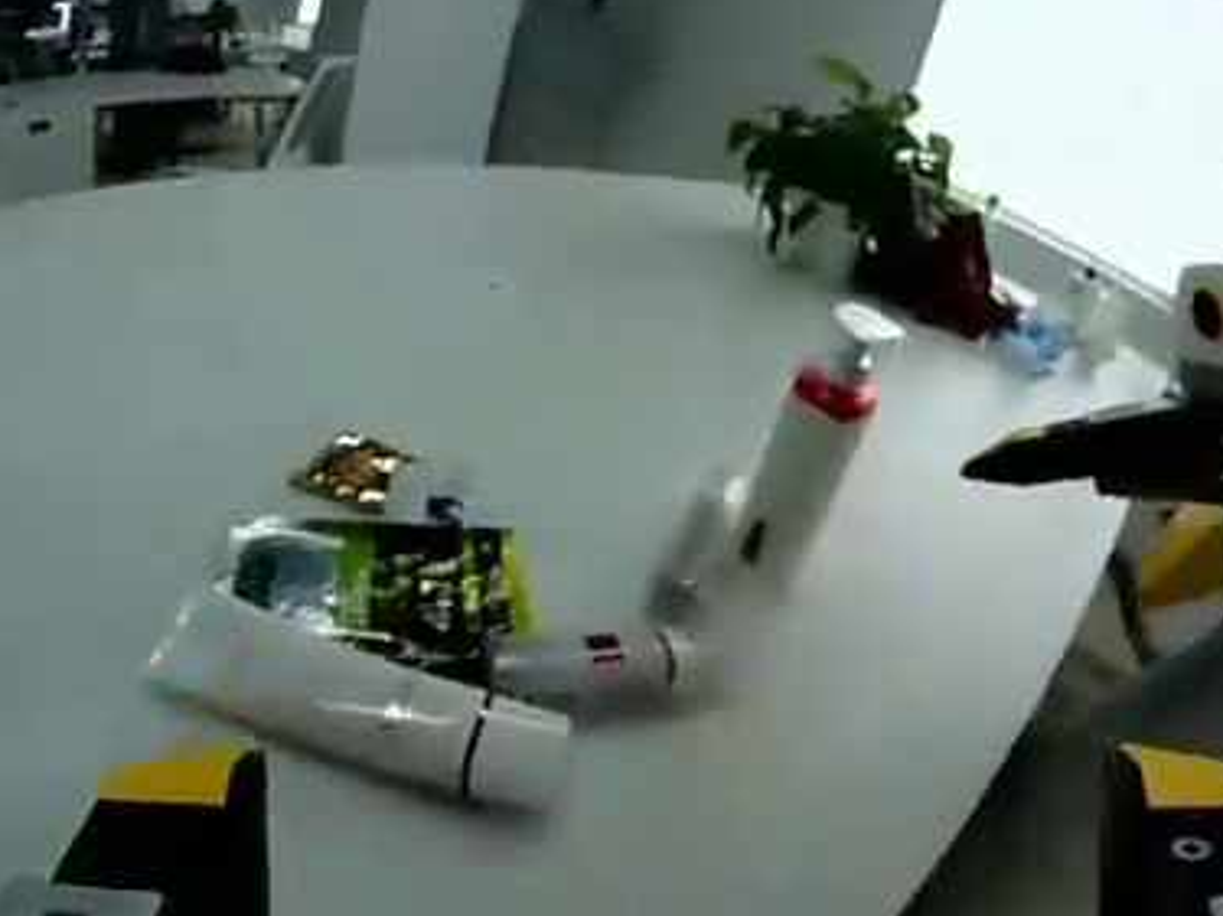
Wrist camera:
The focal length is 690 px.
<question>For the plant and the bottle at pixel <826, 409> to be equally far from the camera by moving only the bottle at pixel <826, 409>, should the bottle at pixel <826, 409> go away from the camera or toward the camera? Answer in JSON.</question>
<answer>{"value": "away from the camera"}</answer>
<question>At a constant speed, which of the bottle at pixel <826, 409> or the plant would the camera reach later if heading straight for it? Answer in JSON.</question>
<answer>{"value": "the plant"}</answer>
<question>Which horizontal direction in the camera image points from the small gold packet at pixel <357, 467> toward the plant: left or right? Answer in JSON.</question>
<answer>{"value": "right"}</answer>
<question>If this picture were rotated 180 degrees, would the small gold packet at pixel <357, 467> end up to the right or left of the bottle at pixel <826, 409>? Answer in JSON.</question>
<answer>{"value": "right"}</answer>
